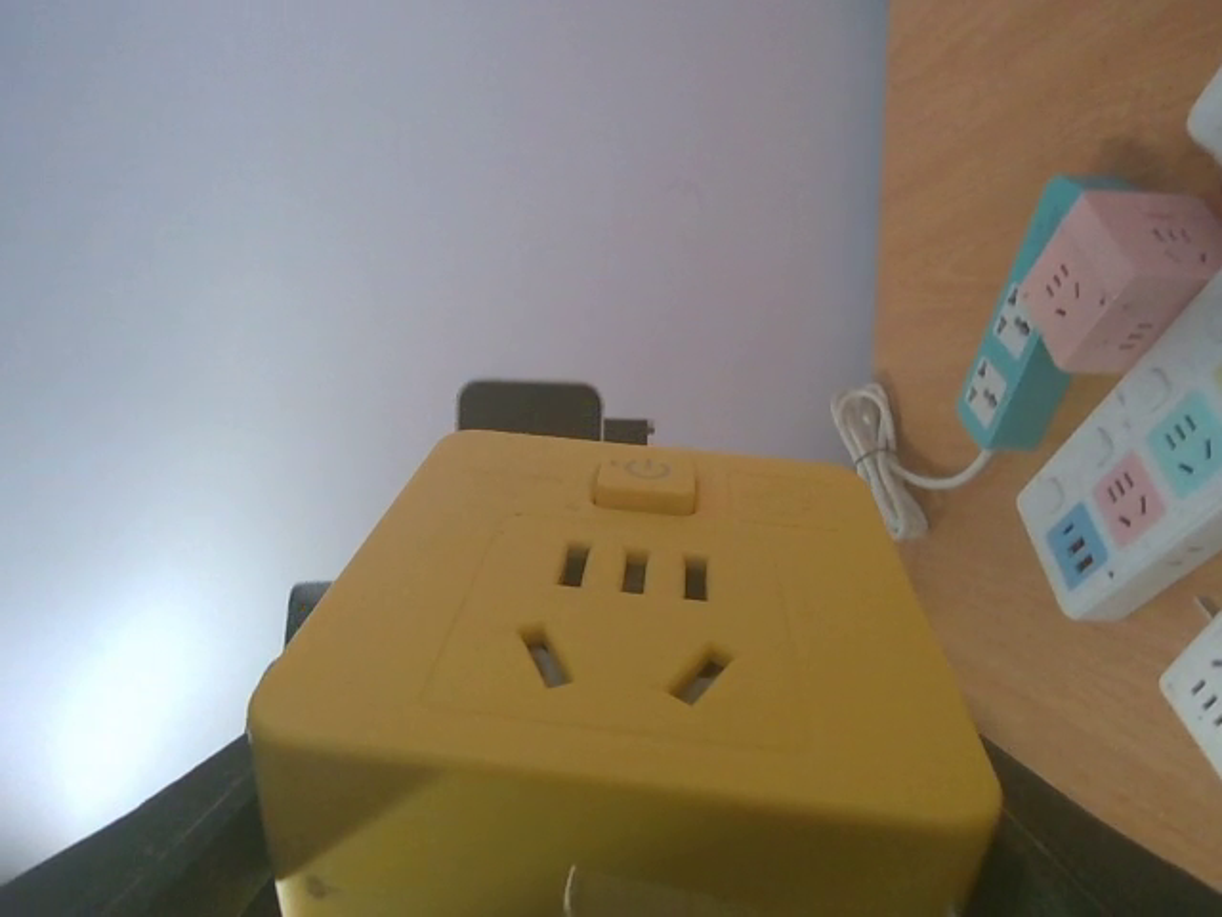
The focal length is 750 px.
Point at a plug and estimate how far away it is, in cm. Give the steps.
Pixel: (1131, 256)
Edges: (1062, 223), (1171, 321)
Apparent size = √((1171 − 1062)² + (321 − 223)²) = 147 px
True size ≈ 6.4 cm
Depth = focal length × true size / apparent size = 750 × 6.4 / 147 = 32.7 cm
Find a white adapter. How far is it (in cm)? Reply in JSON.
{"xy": [1121, 511], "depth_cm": 34.6}
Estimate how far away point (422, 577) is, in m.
0.079
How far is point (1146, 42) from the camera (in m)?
0.375
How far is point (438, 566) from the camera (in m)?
0.081
